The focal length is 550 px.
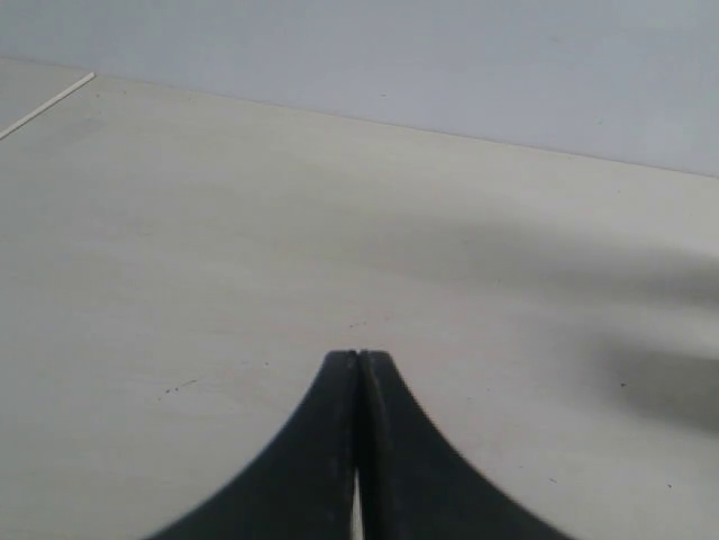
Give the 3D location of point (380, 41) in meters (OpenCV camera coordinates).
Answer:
(0.025, -0.219, 0.598)

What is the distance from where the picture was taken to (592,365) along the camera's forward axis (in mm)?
369

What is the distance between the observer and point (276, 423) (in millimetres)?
309

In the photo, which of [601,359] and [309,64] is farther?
[309,64]

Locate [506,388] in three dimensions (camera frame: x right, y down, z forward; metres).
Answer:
(0.093, 0.089, 0.346)

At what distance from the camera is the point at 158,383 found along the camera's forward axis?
32.3 centimetres

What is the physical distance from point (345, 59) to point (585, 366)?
0.413 m

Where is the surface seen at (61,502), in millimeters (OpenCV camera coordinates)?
(-139, 121, 263)

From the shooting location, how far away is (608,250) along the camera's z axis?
0.482m

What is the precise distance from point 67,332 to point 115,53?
1.442 feet

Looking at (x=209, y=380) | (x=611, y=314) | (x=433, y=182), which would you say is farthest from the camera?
(x=433, y=182)

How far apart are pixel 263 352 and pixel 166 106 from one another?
0.391 metres

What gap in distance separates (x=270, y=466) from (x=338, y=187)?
1.506 ft

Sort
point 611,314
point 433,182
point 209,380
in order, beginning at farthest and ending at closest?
point 433,182 > point 611,314 > point 209,380

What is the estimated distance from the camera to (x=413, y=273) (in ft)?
1.408

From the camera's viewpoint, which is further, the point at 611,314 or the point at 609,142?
the point at 609,142

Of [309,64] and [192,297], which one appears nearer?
[192,297]

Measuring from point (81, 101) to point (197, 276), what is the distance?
33.9 centimetres

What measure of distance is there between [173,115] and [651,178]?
0.526 m

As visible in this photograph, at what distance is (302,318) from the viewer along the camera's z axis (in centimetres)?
37.7

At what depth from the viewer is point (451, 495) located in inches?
2.66

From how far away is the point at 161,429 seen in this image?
29.9 centimetres

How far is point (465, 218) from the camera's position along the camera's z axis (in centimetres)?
50.1
